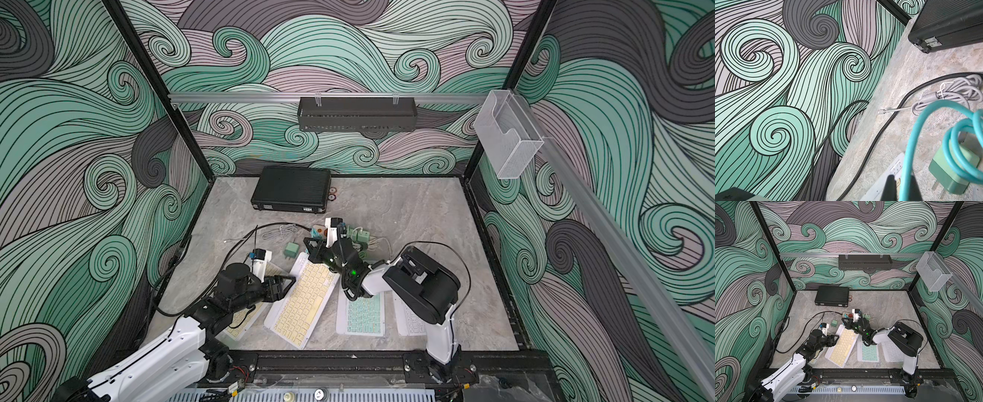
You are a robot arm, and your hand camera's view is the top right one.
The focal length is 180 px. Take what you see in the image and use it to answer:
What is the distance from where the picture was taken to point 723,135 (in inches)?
21.75

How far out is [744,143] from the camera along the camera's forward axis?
0.56m

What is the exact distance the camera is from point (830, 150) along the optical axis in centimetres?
61.6

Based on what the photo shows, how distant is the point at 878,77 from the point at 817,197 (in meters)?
0.41

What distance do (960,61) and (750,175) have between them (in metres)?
0.59

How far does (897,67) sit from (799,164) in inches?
15.68

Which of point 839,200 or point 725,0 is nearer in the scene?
point 839,200

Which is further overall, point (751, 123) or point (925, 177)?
point (751, 123)

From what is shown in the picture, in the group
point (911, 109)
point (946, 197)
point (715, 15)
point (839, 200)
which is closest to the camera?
point (946, 197)

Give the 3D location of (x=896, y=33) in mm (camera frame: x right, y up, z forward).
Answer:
(191, 251, 661)

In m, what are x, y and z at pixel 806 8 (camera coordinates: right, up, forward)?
(-0.123, 0.267, 0.583)

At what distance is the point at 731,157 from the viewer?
0.56 metres

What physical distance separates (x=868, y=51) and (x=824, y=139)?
31.6 cm

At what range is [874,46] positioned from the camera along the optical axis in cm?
64.1

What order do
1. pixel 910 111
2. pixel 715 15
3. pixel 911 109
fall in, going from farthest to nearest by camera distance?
pixel 715 15 → pixel 910 111 → pixel 911 109

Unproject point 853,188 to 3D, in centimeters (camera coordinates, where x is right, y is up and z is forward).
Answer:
(1.6, -18.0, 41.6)

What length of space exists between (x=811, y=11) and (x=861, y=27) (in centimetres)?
16.5

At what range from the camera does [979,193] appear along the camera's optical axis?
162mm

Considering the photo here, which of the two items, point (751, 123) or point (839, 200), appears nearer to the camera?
point (839, 200)

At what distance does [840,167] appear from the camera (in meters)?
0.54

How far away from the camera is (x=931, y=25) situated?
0.946 feet

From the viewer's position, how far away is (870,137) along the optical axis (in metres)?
0.46

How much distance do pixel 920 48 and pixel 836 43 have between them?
1.046 feet
